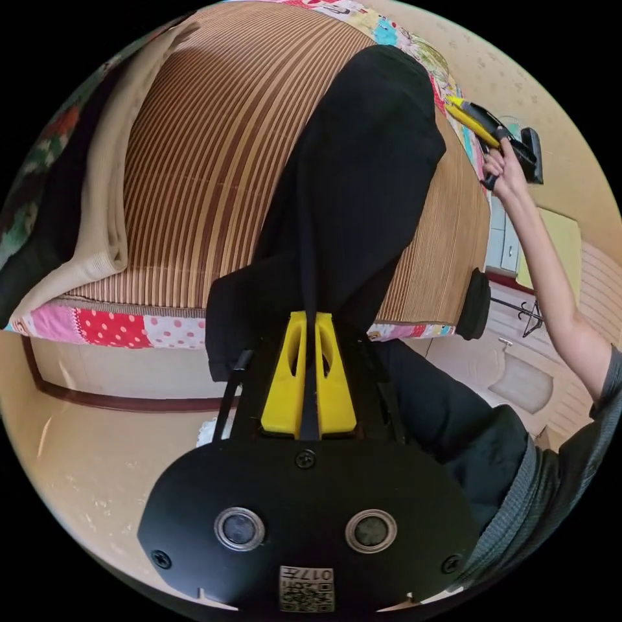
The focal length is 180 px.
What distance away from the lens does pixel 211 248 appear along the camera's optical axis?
0.171 metres

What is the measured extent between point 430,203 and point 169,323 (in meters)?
0.538

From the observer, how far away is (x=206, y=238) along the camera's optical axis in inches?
6.43

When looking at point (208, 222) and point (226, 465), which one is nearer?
point (226, 465)

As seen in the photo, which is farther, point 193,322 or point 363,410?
point 193,322

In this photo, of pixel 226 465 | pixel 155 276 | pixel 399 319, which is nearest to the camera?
pixel 226 465

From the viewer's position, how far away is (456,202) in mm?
397

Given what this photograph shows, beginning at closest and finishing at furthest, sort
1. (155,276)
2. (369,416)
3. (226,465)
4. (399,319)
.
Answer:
(226,465) → (369,416) → (155,276) → (399,319)

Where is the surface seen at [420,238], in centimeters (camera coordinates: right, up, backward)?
(22.8, 16.6, -32.8)

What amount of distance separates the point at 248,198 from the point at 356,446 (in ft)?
0.744

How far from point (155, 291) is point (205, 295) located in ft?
0.192

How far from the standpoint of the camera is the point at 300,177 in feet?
0.572

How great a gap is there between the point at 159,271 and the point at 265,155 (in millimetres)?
176

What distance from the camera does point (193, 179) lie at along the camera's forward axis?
0.429 feet

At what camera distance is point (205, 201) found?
0.146 m

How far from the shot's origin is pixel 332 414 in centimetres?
6.5

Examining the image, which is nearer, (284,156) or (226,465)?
(226,465)

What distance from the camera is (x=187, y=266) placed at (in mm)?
164

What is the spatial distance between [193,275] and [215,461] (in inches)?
7.32

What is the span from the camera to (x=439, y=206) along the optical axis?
0.346m

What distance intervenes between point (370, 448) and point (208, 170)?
246 mm

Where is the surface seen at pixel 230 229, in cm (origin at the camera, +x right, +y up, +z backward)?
(-8.9, 9.5, -17.3)

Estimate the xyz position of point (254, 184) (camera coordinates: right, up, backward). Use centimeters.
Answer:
(-6.5, 14.8, -16.7)
